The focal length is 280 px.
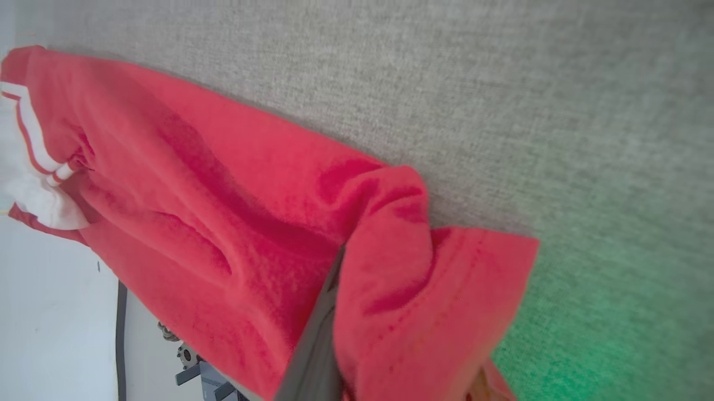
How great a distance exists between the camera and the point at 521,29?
67mm

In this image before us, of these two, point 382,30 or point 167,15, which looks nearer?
point 382,30

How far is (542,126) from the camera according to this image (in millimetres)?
67

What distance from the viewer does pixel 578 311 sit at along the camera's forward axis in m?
0.068

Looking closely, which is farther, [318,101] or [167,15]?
[167,15]

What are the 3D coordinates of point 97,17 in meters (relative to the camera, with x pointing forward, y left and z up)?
(0.165, 0.165, 0.116)

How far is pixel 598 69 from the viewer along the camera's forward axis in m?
0.061

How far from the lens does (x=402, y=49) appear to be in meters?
0.080

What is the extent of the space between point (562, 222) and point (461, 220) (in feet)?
0.079

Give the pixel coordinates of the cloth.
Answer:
(235, 223)

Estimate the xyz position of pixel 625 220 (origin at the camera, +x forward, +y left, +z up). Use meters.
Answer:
(0.062, -0.062, -0.005)

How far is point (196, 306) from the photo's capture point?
12.8cm

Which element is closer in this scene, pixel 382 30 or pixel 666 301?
pixel 666 301

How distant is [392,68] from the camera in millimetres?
82

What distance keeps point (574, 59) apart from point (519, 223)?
4.1 centimetres

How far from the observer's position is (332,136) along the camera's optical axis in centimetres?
8.8

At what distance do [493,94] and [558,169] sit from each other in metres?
0.025

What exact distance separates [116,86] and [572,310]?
0.196m
